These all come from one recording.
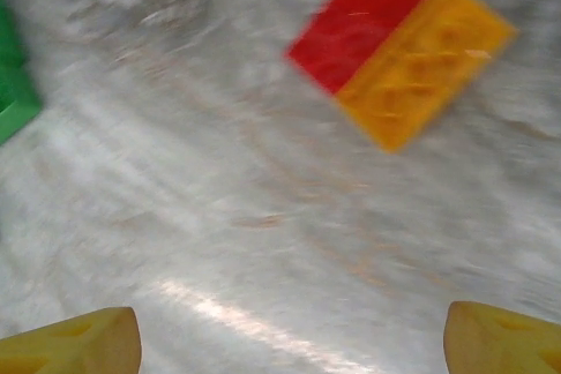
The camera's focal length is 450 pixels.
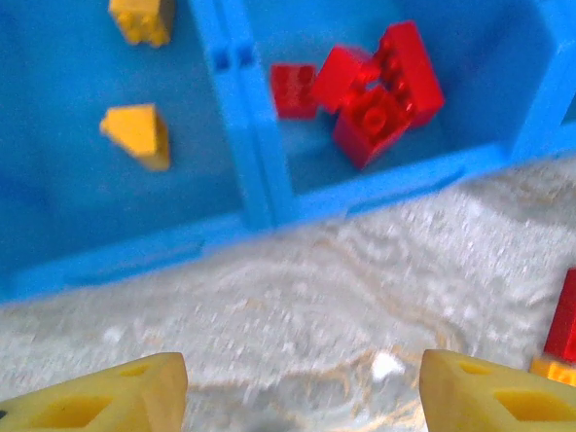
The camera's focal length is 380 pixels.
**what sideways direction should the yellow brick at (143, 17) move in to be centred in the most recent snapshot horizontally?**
right

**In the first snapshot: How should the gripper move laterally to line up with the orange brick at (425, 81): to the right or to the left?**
right

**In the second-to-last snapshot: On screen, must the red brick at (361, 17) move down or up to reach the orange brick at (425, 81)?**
down

